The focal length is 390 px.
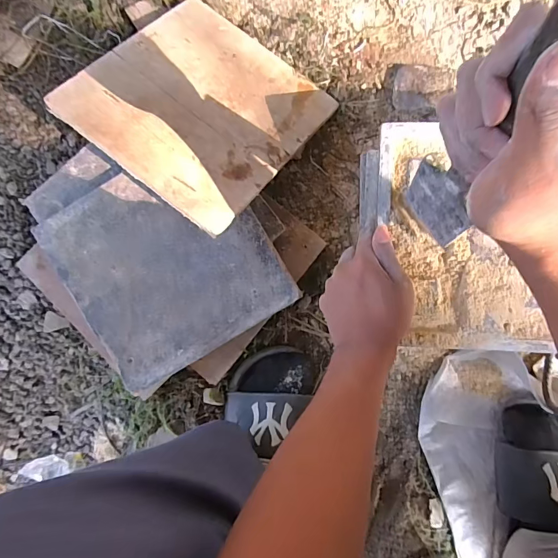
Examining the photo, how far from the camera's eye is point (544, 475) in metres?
0.450

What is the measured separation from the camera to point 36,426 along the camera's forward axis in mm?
589

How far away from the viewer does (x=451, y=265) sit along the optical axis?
39.2 centimetres

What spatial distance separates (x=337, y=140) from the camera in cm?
52.7

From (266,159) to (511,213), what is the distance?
1.090 ft

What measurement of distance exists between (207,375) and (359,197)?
318 millimetres

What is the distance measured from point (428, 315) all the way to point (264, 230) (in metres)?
0.216

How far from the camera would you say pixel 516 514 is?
485 millimetres

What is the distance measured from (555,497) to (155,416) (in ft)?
1.671

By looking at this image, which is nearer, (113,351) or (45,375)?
(113,351)

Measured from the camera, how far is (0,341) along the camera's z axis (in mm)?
568

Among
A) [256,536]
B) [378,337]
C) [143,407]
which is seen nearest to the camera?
[256,536]

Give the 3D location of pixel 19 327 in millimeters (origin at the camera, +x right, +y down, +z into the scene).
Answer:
(-368, 68, 563)

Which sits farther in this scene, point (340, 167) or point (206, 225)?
point (340, 167)

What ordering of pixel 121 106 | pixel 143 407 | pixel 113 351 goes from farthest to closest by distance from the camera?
pixel 143 407 → pixel 113 351 → pixel 121 106

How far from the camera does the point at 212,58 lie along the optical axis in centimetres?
49.1

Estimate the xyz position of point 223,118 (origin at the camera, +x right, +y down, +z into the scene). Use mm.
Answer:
(-66, -193, 467)

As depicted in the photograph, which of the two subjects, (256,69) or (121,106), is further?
(256,69)

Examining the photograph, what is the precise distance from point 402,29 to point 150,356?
1.755ft

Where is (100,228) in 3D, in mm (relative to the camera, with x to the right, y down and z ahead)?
(-221, -63, 491)

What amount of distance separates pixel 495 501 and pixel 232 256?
481 mm

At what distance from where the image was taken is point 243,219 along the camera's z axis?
474 mm

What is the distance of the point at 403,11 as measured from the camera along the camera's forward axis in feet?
1.657
